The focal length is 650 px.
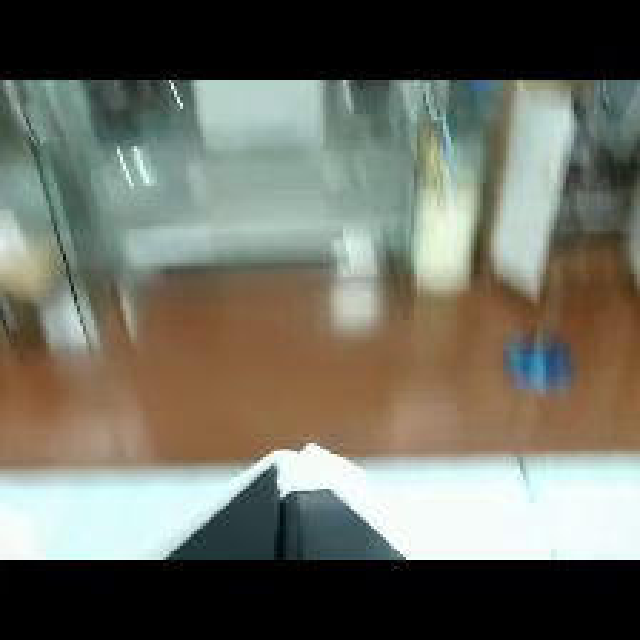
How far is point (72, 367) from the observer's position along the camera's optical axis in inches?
47.28

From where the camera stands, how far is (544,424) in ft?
3.354

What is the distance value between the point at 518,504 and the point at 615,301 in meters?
0.612

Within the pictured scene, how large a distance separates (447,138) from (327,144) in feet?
0.827

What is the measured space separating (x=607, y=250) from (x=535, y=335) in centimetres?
40.9

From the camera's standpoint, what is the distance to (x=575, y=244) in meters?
1.482

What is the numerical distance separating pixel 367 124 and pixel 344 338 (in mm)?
461

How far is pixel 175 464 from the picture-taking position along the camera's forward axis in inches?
39.03

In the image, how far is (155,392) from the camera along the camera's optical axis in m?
1.129

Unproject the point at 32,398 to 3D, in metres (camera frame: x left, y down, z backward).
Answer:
(0.422, 0.074, -1.131)

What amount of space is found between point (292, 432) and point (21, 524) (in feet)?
1.352

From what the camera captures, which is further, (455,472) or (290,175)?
(290,175)

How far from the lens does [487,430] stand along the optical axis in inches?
40.18

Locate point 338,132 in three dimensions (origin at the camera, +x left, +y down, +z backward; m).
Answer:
(-0.127, -0.465, -1.364)

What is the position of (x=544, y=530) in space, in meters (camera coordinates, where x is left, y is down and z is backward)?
(-0.345, 0.225, -0.848)

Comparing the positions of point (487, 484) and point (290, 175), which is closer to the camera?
point (487, 484)

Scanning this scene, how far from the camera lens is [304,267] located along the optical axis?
1.459 m

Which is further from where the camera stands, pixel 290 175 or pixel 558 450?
pixel 290 175

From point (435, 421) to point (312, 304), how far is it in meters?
0.404

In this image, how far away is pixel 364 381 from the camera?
1.129 metres

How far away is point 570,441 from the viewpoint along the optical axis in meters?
0.990
